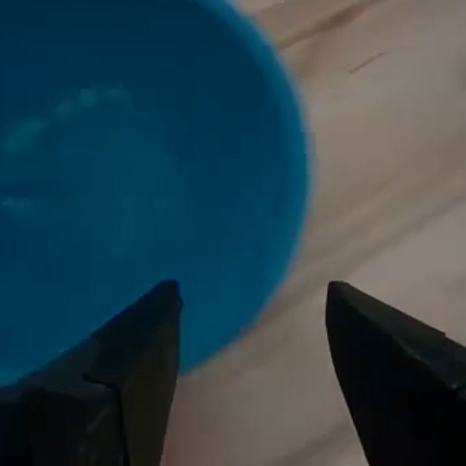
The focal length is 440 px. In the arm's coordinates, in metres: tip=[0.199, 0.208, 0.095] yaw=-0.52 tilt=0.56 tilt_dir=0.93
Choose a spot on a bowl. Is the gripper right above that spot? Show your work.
Bowl: at (72, 170)
Going straight down, the gripper lands at: (247, 307)
Error right in the image ≈ -0.072 m
Error up in the image ≈ 0.061 m
Image right, in the arm's axes = (cos(yaw), sin(yaw)) = (cos(-0.52), sin(-0.52)) = (0.868, -0.497)
Image up, in the arm's axes = (-sin(yaw), cos(yaw)) = (0.497, 0.868)
Move = error right × image right + error up × image up = -0.072 × (0.868, -0.497) + 0.061 × (0.497, 0.868) = (-0.032, 0.089) m
New position = tip + move = (0.199, 0.208) + (-0.032, 0.089) = (0.167, 0.297) m
Length of the move = √((-0.032)² + 0.089²) = 0.095 m
Lined up (within 0.02 m)? 0.095 ≥ 0.02, so no
